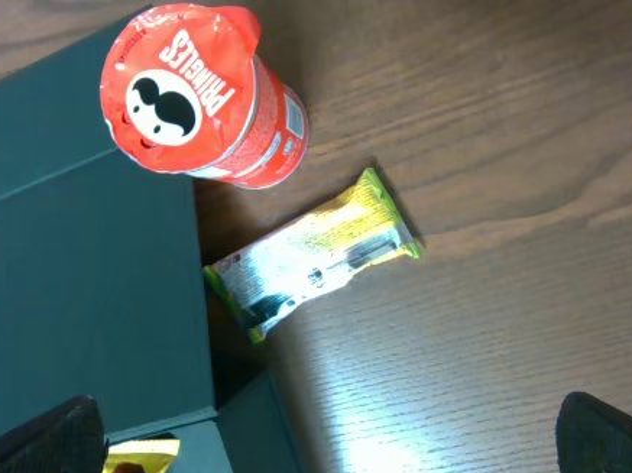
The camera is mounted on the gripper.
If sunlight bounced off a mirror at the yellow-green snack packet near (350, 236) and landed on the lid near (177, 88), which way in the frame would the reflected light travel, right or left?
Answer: left
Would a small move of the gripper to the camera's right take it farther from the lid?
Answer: yes
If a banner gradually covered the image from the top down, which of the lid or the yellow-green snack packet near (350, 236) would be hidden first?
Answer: the lid
